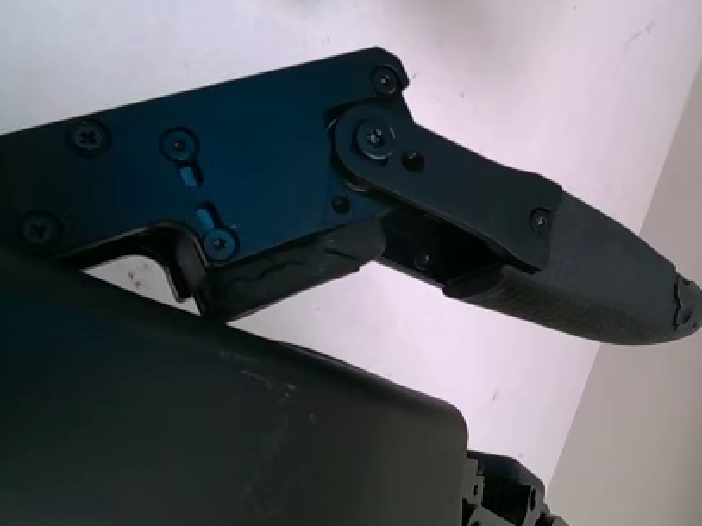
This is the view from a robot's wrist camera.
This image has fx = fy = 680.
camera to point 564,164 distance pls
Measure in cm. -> 54.0 centimeters.
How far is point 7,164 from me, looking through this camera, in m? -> 0.074 meters.
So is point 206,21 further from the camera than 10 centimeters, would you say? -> Yes.
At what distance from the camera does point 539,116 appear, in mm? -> 478 millimeters.
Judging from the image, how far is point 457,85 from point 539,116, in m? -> 0.126 meters.
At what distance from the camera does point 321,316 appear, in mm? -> 331 millimeters.
